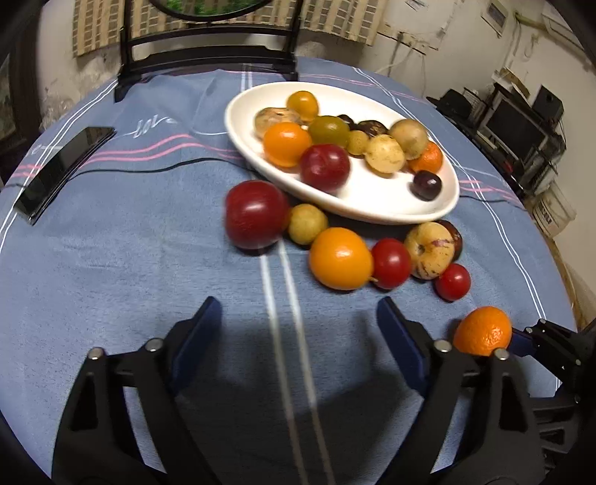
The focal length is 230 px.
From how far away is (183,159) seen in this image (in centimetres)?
16.8

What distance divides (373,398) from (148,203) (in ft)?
0.65

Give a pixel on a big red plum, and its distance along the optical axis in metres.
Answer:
[255,215], 0.120 metres

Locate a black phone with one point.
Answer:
(63, 168)

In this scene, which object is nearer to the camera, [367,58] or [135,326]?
[135,326]

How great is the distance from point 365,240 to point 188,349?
0.437 feet

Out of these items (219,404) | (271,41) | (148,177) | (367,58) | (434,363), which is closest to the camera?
(434,363)

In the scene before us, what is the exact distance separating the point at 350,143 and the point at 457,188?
11.9 centimetres

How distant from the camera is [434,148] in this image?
8.20 inches

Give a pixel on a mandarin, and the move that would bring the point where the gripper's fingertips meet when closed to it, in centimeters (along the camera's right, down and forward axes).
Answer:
[482, 330], offset (11.0, 2.1, -3.7)

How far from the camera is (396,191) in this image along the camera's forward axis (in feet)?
0.66

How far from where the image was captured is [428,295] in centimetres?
14.6

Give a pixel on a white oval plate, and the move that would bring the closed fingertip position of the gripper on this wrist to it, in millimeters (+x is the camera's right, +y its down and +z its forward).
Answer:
(376, 213), offset (49, -49, 5)

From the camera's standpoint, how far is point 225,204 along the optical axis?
12.5 cm

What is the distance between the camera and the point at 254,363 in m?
0.10

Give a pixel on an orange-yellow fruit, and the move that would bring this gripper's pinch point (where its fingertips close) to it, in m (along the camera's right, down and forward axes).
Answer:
[341,259], offset (0.023, -0.022, -0.010)

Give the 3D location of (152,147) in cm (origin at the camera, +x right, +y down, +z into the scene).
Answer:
(-14.1, -8.6, 17.8)

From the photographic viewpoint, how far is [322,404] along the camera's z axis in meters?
0.09

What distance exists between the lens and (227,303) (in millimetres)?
118

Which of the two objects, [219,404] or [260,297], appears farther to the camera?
[260,297]

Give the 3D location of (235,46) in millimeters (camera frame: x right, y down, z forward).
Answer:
(-122, -373, 322)

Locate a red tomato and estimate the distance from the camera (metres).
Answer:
(391, 263), 0.128 metres

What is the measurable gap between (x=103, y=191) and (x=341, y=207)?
0.634 feet
